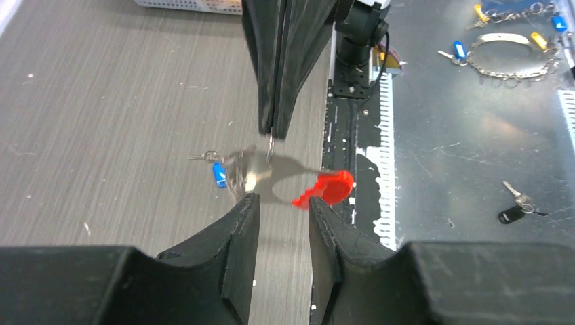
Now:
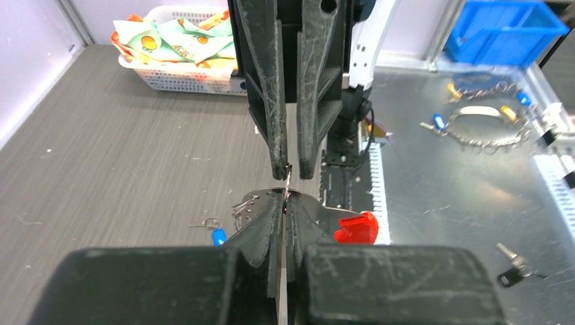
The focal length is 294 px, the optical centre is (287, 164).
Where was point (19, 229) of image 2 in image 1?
[13, 159]
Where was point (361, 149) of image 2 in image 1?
[372, 79]
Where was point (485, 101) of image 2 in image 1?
[515, 26]
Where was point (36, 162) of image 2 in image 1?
[19, 88]
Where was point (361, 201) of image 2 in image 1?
[368, 135]
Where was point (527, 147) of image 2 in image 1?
[552, 81]
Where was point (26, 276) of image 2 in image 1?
[29, 205]
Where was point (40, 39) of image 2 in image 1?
out of view
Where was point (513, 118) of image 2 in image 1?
[543, 47]
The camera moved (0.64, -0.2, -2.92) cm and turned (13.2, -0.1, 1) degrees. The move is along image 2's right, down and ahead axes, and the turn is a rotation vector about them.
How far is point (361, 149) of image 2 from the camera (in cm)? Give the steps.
Same point in image 1: (372, 79)
Lens distortion: small
Corrected for the turn = (372, 79) rotated by (-13.2, 0.1, -1) degrees = (368, 148)
Parallax in x = 368 − 361 = 7 px, too small to triangulate
Depth by eye ≈ 64.0 cm
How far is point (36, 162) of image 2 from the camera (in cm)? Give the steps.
Same point in image 1: (19, 88)
Lens distortion: small
Corrected for the turn = (19, 88) rotated by (-13.2, 0.1, -1) degrees = (27, 162)
Parallax in x = 27 − 36 = -9 px, too small to triangulate
Depth by eye ≈ 61.9 cm
